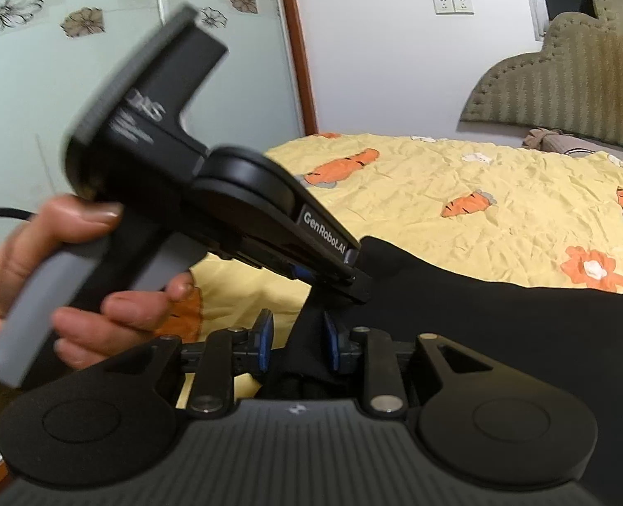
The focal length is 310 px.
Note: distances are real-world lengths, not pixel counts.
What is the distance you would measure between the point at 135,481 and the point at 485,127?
4.820 ft

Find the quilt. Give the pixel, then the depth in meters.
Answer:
(472, 177), 0.493 meters

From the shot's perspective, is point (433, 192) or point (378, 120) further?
point (378, 120)

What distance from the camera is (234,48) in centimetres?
106.8

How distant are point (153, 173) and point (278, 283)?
233 millimetres

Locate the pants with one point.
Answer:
(492, 330)

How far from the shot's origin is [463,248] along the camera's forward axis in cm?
33.1

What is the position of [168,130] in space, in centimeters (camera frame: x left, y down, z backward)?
(5.6, -4.9, -10.6)

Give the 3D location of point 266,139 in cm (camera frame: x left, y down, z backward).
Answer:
(20.6, -53.4, -136.3)

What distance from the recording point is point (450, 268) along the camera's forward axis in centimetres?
30.5

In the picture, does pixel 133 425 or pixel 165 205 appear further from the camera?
pixel 165 205

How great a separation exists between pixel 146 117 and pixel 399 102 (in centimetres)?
144.1

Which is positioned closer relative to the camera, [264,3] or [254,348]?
[254,348]

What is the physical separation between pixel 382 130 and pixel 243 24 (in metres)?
0.843

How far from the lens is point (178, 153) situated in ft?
0.356

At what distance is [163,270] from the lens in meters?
0.145

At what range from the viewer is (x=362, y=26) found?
3.829ft

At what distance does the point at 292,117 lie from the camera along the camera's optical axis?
1.488 metres

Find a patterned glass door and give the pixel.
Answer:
[100,82]

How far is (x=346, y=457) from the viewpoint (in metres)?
0.044
